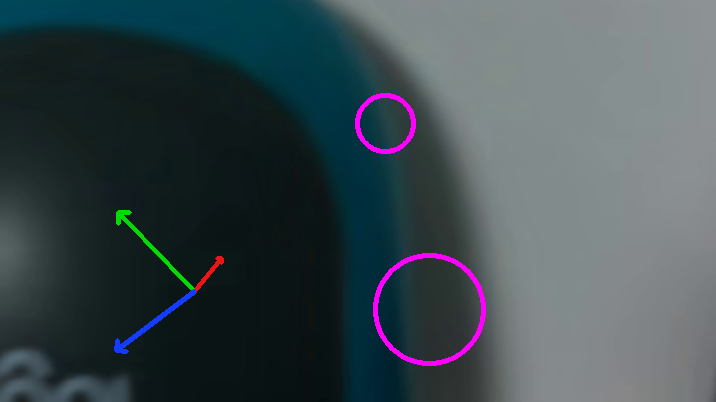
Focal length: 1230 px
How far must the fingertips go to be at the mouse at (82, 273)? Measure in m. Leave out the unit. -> 0.040
